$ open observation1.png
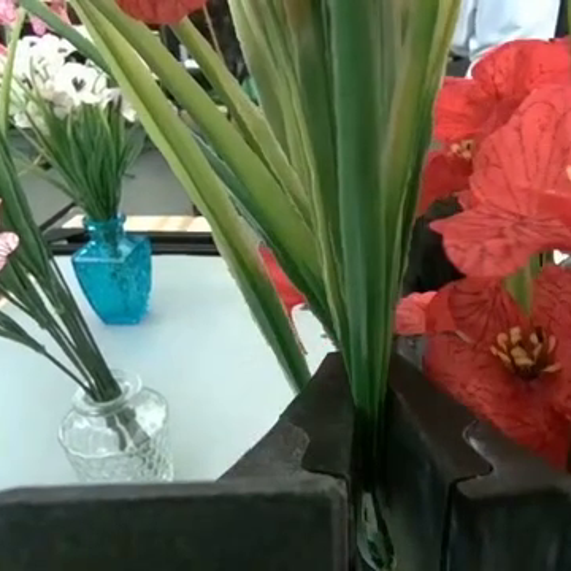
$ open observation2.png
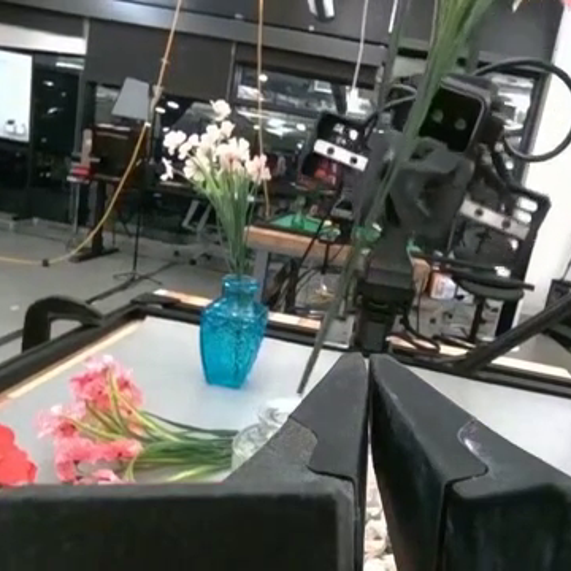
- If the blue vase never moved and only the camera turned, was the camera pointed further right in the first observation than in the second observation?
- Yes.
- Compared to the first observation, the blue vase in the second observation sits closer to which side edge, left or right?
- Right.
